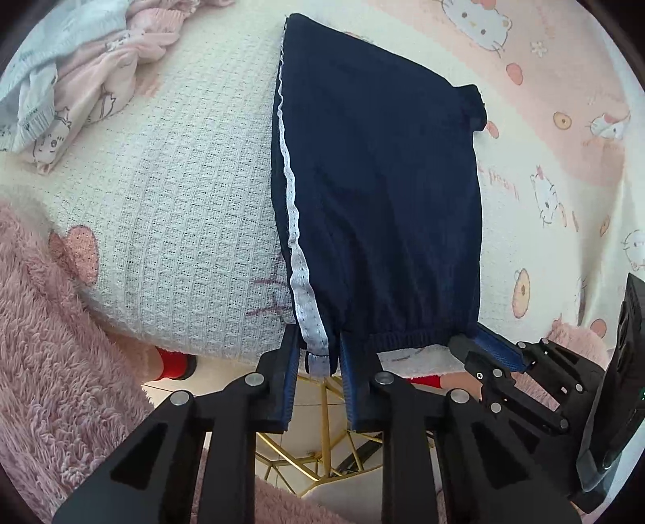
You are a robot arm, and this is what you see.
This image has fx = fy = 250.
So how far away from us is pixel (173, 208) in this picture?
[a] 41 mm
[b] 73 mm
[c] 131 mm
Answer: c
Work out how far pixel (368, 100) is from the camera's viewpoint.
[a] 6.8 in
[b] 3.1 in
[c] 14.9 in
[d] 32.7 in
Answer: a
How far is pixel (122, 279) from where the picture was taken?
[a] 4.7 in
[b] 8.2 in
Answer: a
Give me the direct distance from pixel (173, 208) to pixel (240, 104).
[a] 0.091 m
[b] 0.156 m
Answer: a
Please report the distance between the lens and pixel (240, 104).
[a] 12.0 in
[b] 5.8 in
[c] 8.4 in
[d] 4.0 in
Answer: b
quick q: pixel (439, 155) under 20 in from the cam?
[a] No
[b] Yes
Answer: b
